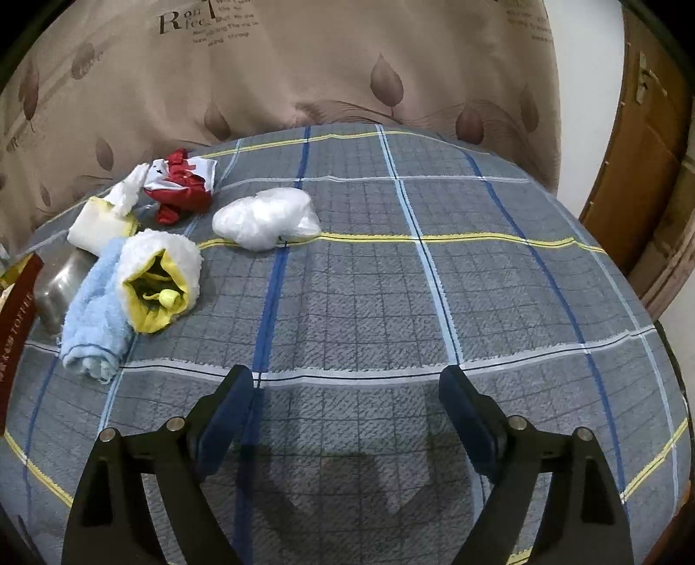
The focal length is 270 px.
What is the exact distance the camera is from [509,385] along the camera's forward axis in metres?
0.12

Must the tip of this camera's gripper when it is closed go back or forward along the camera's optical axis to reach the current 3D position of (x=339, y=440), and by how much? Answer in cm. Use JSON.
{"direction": "back", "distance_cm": 2.6}

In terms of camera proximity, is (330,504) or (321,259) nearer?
(330,504)

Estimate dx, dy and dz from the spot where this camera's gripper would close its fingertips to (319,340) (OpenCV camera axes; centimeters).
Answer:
(-1.5, -1.3, 1.0)

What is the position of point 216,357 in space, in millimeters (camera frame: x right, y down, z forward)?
(-70, 34, 131)

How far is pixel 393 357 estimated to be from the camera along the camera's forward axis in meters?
0.13

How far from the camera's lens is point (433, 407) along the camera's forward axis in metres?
0.11

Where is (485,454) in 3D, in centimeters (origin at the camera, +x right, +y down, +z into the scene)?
(4.2, 4.8, 6.2)

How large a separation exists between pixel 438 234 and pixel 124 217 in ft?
0.98

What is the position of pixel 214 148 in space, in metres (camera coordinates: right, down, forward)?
(-0.205, -0.228, 0.336)

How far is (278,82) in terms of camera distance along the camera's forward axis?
29.7 centimetres

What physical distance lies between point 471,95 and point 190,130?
0.47m

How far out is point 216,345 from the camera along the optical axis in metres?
0.14

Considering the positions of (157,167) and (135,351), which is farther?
(157,167)

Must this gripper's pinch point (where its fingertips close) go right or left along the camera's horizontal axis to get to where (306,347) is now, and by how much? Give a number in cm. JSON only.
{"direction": "left", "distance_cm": 2.2}

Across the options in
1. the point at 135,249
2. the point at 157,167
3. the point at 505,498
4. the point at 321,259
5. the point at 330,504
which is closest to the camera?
the point at 505,498

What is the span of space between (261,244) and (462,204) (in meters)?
0.18

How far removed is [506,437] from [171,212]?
0.978 ft

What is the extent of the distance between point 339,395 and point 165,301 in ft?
0.36

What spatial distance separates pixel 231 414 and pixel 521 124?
524 mm

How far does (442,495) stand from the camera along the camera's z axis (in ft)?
0.27

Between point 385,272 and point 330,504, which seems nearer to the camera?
point 330,504

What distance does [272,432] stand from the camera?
10.5cm

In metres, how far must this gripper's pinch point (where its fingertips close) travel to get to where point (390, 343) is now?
0.03

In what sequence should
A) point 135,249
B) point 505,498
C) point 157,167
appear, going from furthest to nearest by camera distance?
1. point 157,167
2. point 135,249
3. point 505,498

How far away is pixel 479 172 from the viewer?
0.27 m

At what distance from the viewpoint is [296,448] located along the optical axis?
3.96 inches
